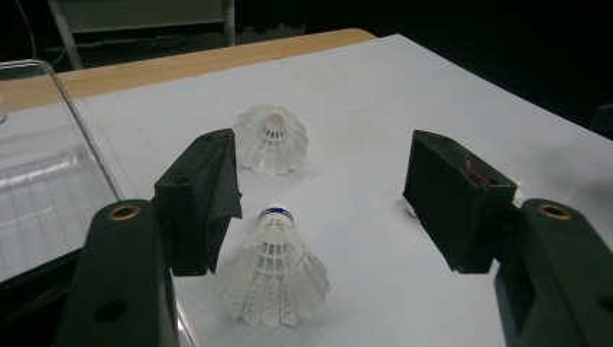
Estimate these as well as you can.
Prompt: Which has the lower depth value, the spot at pixel 94,19 or the spot at pixel 161,35?
Response: spot at pixel 94,19

Prompt: Which has the lower depth value, the spot at pixel 437,35 or the spot at pixel 574,193?
Response: spot at pixel 574,193

Prompt: Which has the lower depth value, the spot at pixel 107,255 or the spot at pixel 213,204?
Response: spot at pixel 107,255

Prompt: how far is it the spot at pixel 437,35 to the spot at pixel 107,255
Use millimetres. Just the number.
Response: 831

Prompt: what is distance of the spot at pixel 184,255 to the camera
Use millimetres. Just the number.
Response: 80

Prompt: Estimate the distance that separates the spot at pixel 161,35 and the spot at pixel 94,19. Use millimetres. Just the number.
Response: 499

